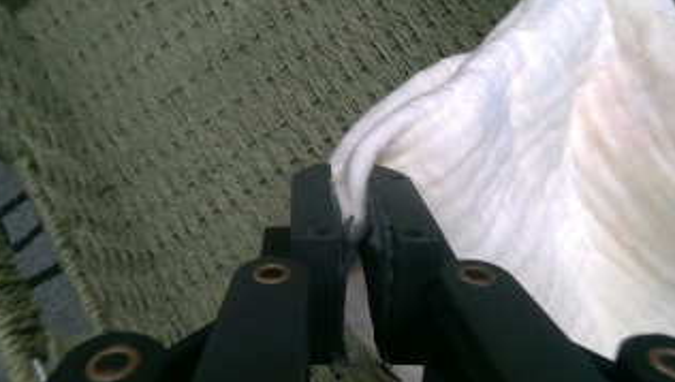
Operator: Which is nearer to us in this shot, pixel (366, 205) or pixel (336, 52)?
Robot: It looks like pixel (366, 205) is nearer.
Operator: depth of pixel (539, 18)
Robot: It's roughly 13.1 cm from the lens.
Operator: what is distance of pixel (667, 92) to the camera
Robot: I'd estimate 13.2 cm.
